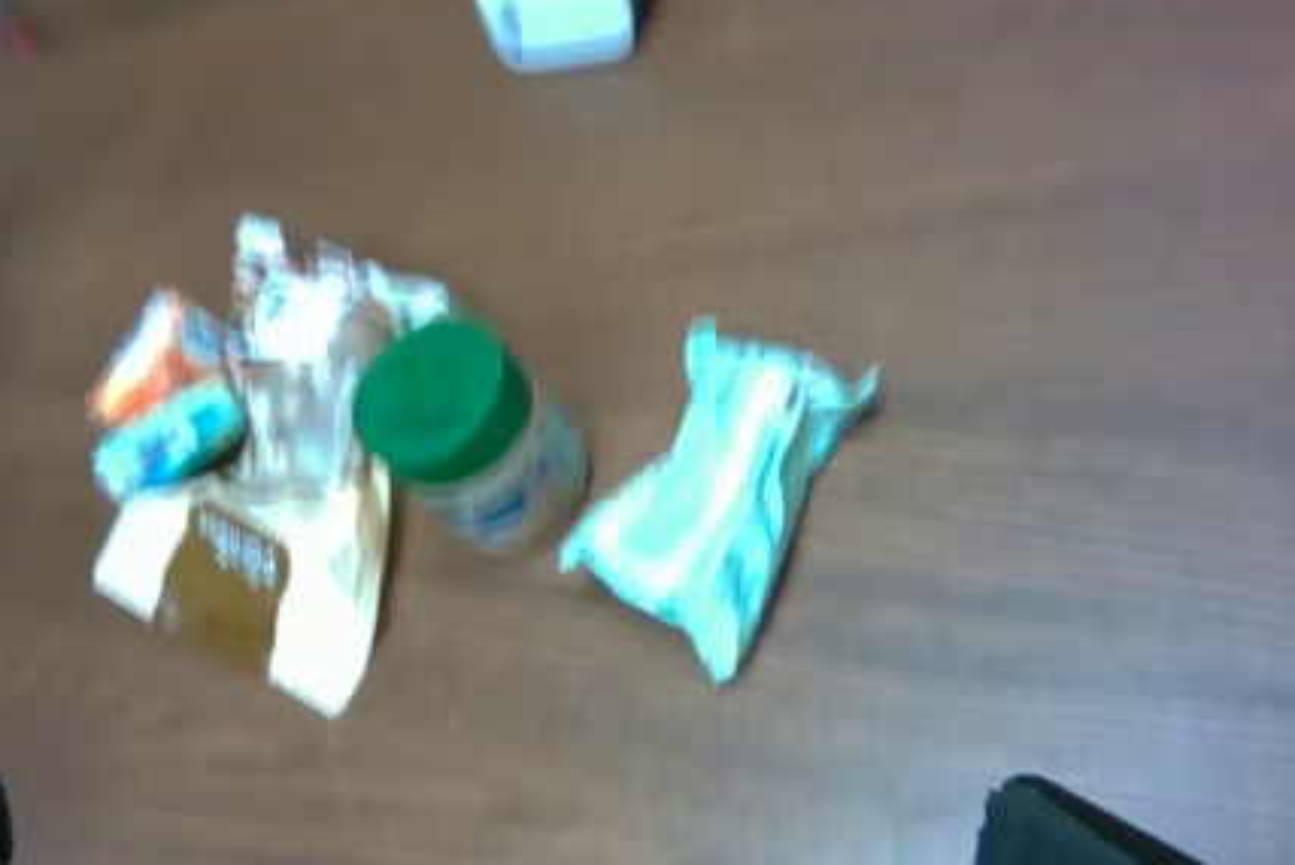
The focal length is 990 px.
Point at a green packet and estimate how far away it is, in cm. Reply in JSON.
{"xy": [680, 541], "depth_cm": 35.2}
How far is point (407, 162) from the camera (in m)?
0.583
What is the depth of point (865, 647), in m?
0.335
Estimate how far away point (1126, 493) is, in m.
0.321
